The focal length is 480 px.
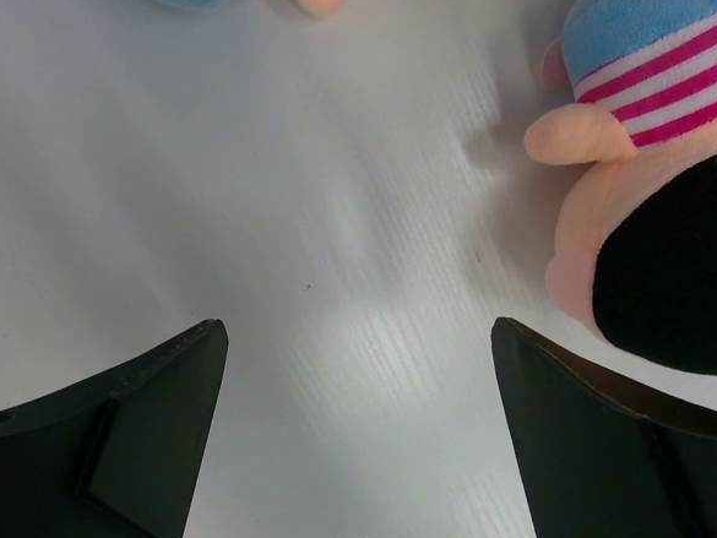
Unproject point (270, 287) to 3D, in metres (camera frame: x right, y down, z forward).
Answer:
(-0.042, 0.009, 0.230)

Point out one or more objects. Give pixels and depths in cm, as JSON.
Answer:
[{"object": "doll", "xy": [656, 196], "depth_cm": 17.5}]

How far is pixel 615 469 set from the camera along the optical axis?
0.077 metres

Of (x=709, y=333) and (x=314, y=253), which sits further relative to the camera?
(x=314, y=253)

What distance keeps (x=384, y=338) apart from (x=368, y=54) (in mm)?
135

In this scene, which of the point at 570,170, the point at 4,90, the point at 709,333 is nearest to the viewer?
the point at 709,333

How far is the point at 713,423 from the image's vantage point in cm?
7.0

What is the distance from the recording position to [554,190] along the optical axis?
240mm

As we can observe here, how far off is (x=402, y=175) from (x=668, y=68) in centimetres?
11.1

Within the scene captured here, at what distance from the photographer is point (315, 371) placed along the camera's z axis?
0.240 metres

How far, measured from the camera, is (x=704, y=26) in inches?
6.50

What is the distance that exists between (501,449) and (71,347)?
226mm

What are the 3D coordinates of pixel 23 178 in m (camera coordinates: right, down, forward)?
(-0.147, -0.040, 0.207)

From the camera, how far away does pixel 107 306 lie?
0.221m

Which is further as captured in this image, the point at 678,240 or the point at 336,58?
the point at 336,58

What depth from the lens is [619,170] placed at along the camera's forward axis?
18.7 cm

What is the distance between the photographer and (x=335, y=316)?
0.237 metres

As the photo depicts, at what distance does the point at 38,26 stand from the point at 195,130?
0.075 meters
